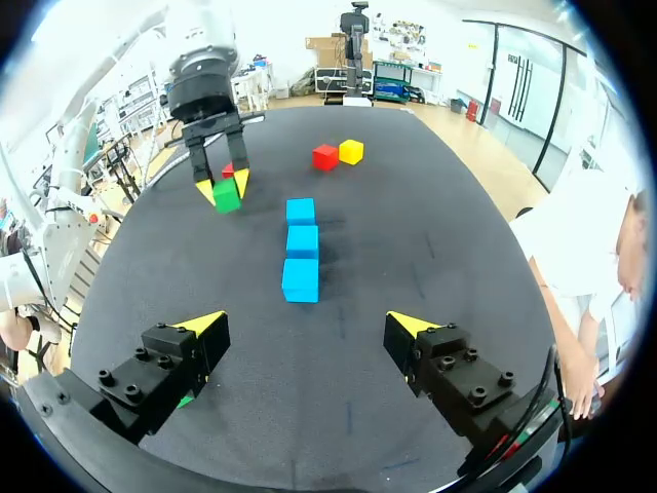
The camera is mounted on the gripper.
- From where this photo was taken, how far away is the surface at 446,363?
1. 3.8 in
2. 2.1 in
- 2. 2.1 in
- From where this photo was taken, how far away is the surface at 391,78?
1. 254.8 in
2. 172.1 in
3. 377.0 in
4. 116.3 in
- 4. 116.3 in
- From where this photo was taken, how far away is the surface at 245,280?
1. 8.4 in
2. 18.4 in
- 1. 8.4 in
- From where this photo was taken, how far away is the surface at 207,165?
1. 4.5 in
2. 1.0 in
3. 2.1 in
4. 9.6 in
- 4. 9.6 in
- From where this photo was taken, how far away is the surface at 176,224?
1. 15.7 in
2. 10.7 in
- 2. 10.7 in
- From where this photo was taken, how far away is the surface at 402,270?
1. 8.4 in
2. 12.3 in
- 1. 8.4 in
